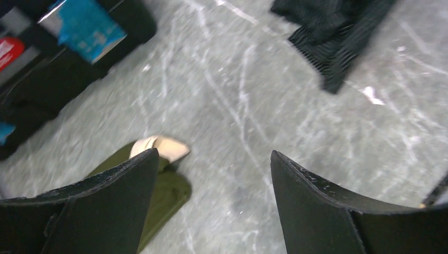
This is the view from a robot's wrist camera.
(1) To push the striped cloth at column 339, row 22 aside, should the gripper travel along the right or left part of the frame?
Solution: right
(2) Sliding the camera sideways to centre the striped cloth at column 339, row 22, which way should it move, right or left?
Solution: right
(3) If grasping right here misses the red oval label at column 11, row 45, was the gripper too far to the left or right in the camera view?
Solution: right
